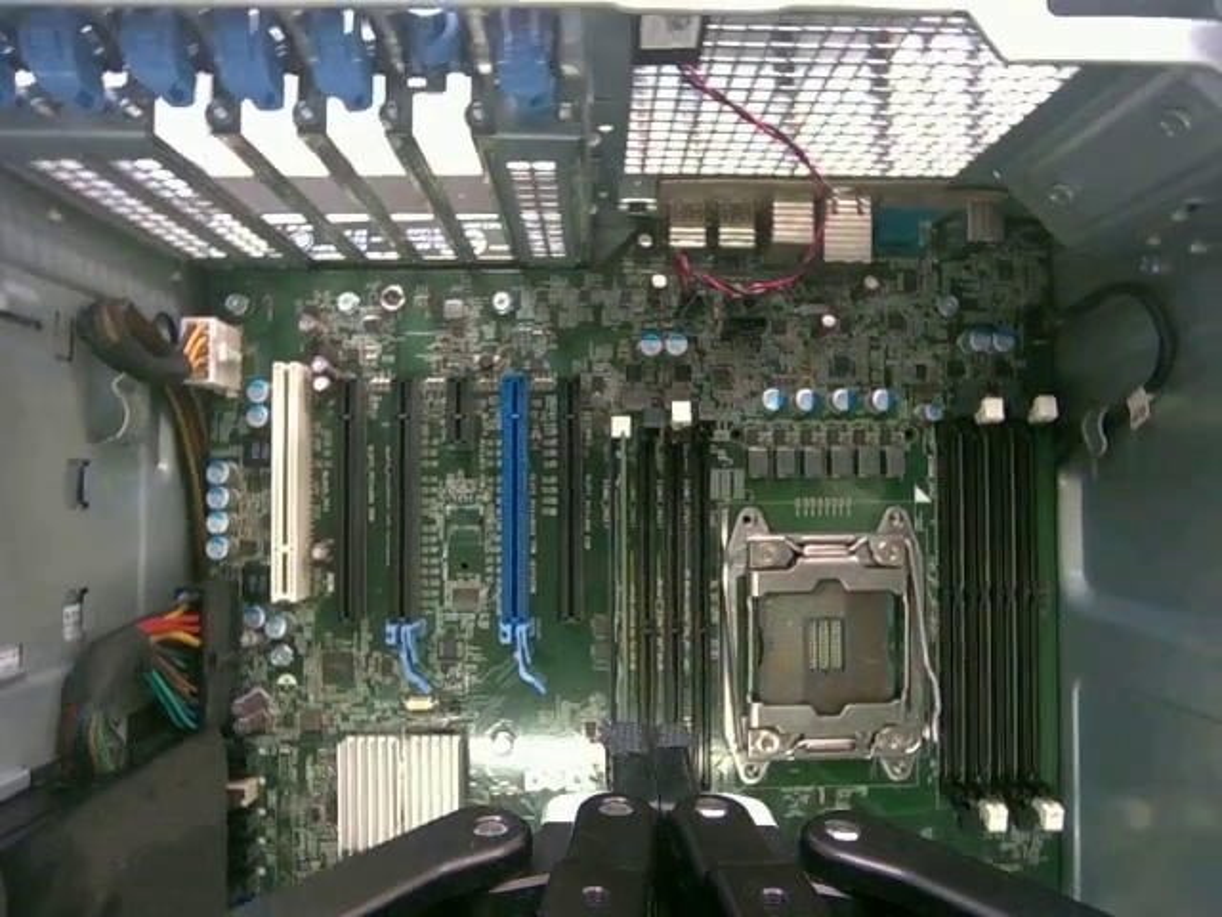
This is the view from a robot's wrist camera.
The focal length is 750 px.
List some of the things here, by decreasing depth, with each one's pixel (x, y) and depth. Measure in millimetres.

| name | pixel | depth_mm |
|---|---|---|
| green motherboard | [485, 524] | 283 |
| red wire | [684, 270] | 281 |
| black memory slot | [695, 470] | 280 |
| black memory slot | [644, 545] | 280 |
| black memory slot | [673, 533] | 278 |
| black memory slot | [569, 426] | 277 |
| black memory slot | [350, 484] | 274 |
| black memory slot | [407, 438] | 274 |
| blue expansion slot | [516, 623] | 271 |
| white expansion slot | [291, 383] | 268 |
| blue plastic latch | [522, 633] | 267 |
| blue plastic latch | [403, 637] | 266 |
| multicolored wire bundle | [174, 635] | 245 |
| black cable | [1148, 298] | 233 |
| blue plastic latch | [527, 81] | 167 |
| blue plastic latch | [434, 37] | 164 |
| blue plastic latch | [249, 65] | 164 |
| blue plastic latch | [340, 58] | 163 |
| blue plastic latch | [153, 42] | 160 |
| blue plastic latch | [54, 44] | 160 |

